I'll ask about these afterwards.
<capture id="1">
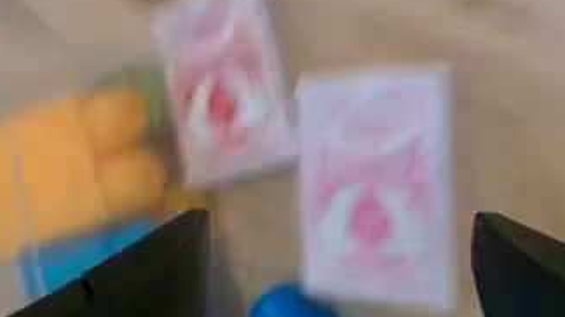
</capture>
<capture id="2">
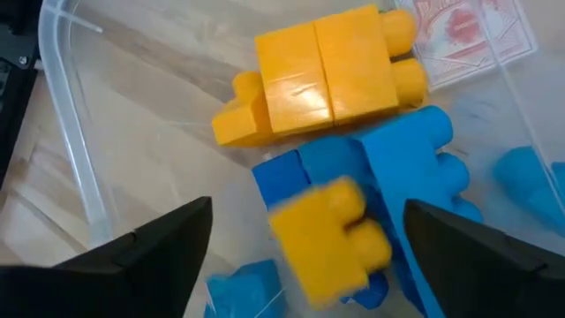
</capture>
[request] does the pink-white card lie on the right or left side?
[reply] right
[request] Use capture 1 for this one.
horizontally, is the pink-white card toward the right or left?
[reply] right
